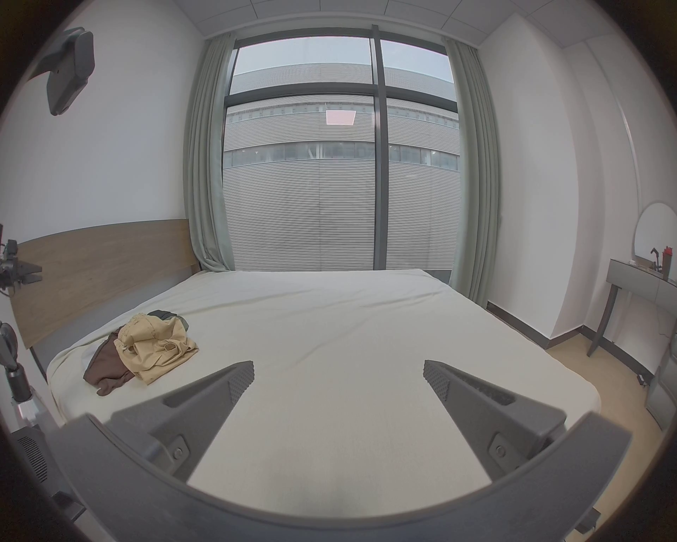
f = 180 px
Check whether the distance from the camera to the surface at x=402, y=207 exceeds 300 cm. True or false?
False

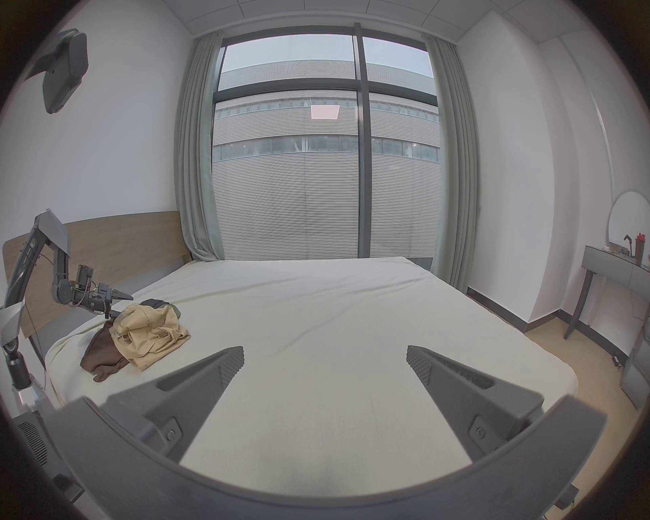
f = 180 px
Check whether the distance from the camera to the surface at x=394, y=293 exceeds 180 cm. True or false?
False

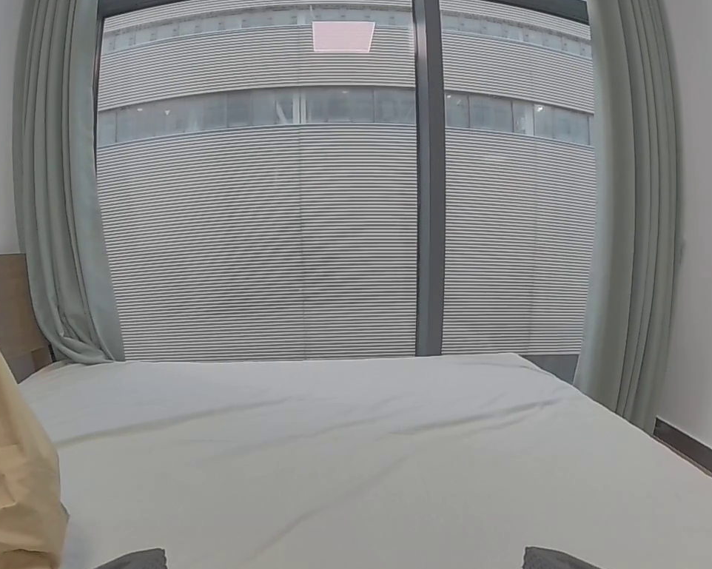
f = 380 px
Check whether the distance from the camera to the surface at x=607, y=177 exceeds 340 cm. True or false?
False

